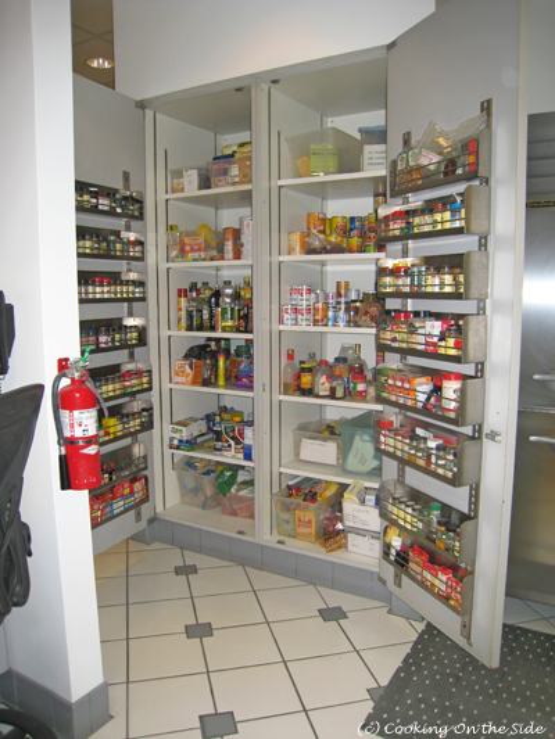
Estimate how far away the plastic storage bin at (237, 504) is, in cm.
327.3
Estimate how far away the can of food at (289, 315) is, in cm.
298.0
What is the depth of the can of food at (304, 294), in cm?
297.5
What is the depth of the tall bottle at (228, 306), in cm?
314.1
